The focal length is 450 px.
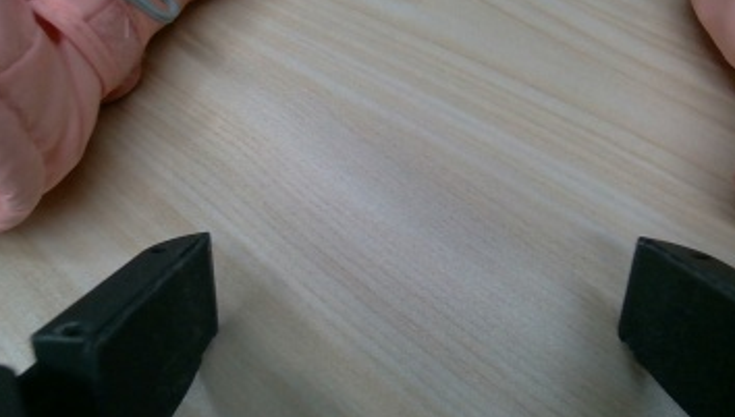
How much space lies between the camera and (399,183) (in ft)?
0.383

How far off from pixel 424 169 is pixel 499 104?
31 millimetres

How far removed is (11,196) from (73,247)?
0.82 inches

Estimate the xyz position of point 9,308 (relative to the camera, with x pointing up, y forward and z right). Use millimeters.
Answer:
(-23, 102, -81)

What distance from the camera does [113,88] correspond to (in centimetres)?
12.3

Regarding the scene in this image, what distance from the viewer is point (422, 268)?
0.105 metres

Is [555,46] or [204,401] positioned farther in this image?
[555,46]

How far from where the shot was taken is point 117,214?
0.373 feet

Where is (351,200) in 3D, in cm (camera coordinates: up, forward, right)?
(0.2, 11.5, -0.4)

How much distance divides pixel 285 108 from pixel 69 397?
0.092 metres

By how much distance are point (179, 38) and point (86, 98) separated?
0.146ft

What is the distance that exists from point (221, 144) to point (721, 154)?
135 mm

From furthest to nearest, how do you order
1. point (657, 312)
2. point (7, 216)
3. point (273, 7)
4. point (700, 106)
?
point (273, 7)
point (700, 106)
point (7, 216)
point (657, 312)

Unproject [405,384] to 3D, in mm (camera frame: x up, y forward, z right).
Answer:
(-37, 93, 8)

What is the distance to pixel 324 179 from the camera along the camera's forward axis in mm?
118

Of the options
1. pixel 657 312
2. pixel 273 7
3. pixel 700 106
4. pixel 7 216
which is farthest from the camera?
pixel 273 7

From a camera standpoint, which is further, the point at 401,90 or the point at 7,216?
the point at 401,90

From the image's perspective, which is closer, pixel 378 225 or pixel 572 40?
pixel 378 225

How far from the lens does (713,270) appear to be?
2.61 inches

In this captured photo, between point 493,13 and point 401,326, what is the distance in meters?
0.108

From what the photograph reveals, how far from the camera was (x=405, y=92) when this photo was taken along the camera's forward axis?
132mm

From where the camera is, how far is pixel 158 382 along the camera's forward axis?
0.217 feet

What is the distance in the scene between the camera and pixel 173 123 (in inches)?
5.02
